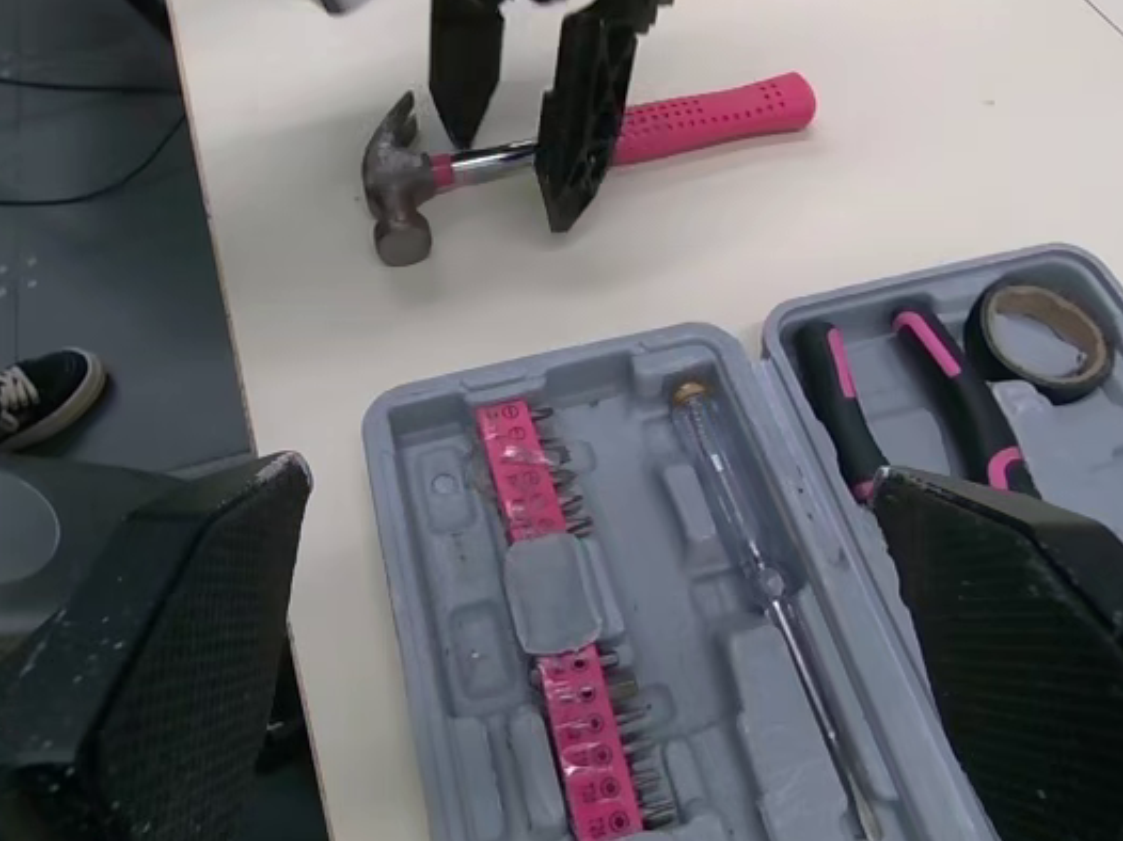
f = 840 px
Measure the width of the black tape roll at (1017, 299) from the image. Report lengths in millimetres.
45 millimetres
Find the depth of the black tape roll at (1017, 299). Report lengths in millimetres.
277 millimetres
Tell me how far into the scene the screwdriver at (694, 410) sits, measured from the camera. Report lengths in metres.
0.260 metres
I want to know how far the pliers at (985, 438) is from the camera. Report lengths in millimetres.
247 millimetres
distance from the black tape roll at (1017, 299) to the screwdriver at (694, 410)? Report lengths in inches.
4.7 inches
